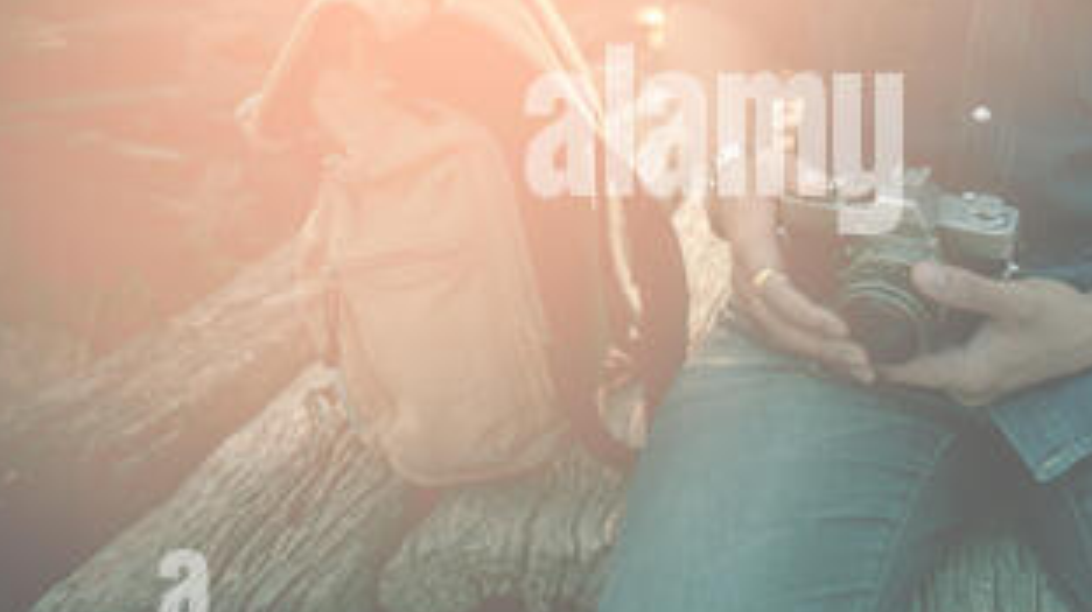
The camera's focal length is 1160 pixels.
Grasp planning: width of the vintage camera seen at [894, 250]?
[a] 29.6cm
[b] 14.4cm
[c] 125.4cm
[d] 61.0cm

b

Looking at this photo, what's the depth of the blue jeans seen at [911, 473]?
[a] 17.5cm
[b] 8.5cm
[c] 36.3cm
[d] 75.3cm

d

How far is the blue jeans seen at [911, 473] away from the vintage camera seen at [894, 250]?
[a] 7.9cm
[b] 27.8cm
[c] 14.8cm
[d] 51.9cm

c

